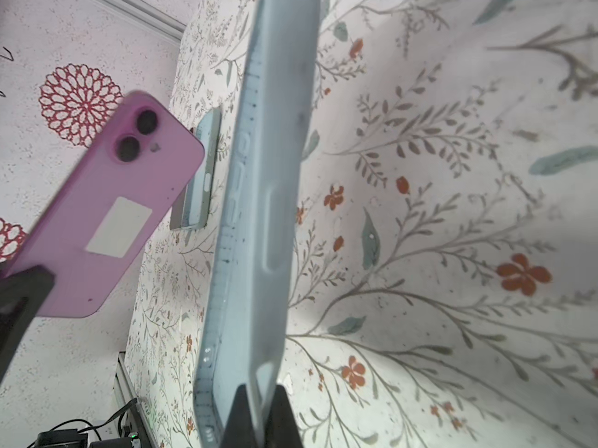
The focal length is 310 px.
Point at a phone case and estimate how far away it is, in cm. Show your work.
Position in the image: (106, 209)
Edge pixels: (54, 284), (172, 116)
Apparent size = sqrt((172 - 54)^2 + (284 - 116)^2) = 205 px
True size: about 12.2 cm
Depth = focal length * true size / apparent size = 310 * 12.2 / 205 = 18.4 cm
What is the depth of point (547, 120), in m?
0.11
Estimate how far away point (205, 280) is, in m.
0.35
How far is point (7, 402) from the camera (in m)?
0.60
